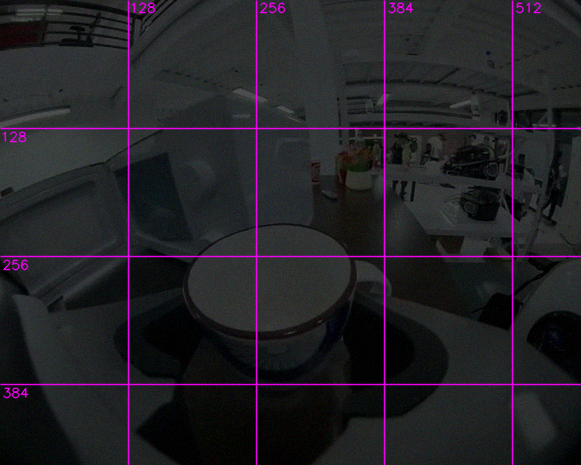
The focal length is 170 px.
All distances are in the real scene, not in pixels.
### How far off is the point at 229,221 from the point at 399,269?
27.3 cm

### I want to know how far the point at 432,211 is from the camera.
138.7 cm

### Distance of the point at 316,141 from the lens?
102.6 cm

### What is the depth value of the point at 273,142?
18.1 cm

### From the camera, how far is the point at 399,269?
26.1 cm

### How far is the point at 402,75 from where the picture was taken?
93.4 cm

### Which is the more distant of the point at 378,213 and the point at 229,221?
the point at 378,213

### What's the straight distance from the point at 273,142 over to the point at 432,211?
184.1 cm

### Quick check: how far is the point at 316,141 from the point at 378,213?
78.9 cm

